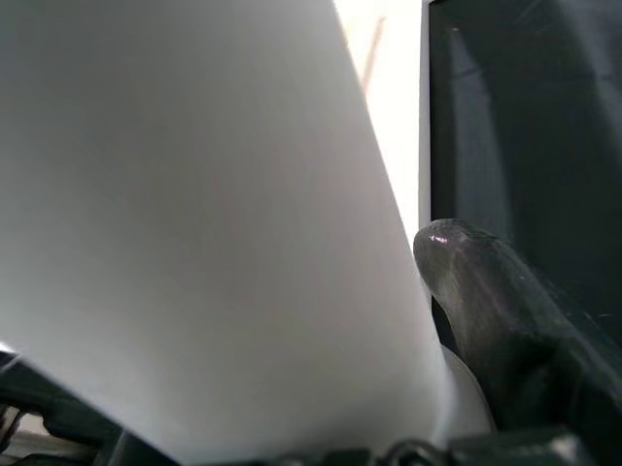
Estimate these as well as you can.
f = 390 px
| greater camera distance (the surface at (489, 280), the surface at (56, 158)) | the surface at (489, 280) |
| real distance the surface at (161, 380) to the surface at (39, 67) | 4 cm |
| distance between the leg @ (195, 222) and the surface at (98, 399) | 3 cm |
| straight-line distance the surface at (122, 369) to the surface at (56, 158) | 3 cm |
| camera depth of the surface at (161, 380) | 6 cm |
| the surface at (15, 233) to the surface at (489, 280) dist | 7 cm |
